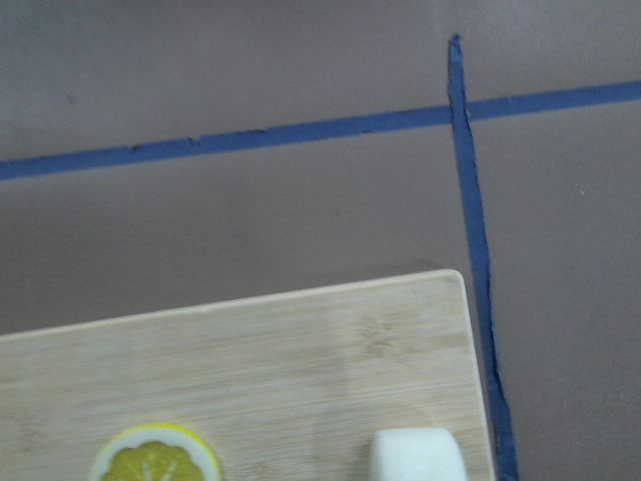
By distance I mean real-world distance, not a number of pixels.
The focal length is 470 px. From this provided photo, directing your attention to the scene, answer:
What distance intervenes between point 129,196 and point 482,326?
0.187 metres

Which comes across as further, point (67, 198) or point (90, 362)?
point (67, 198)

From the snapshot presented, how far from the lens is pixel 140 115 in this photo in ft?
0.777

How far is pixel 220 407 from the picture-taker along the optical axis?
0.213m

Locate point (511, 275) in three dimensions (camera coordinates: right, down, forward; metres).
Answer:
(0.094, 0.016, 0.230)

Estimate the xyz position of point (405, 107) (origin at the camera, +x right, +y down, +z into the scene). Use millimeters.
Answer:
(43, -69, 236)

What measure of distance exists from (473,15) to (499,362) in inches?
6.90

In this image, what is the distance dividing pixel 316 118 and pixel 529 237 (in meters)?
0.122

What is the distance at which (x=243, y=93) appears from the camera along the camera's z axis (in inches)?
9.34

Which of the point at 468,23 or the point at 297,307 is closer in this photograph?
the point at 297,307

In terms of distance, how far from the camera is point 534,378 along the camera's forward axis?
226 mm

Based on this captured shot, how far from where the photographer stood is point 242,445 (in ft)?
0.693

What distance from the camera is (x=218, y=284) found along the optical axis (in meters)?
0.231

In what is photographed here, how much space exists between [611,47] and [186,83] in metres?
0.218

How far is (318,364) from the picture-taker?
214mm

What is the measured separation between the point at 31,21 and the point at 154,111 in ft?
0.270

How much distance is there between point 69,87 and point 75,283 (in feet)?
0.328

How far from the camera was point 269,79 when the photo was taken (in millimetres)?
238

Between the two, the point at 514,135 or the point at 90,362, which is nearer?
the point at 90,362

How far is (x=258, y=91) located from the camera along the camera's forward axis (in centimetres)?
23.7

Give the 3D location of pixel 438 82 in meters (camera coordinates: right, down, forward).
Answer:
(0.059, -0.081, 0.236)
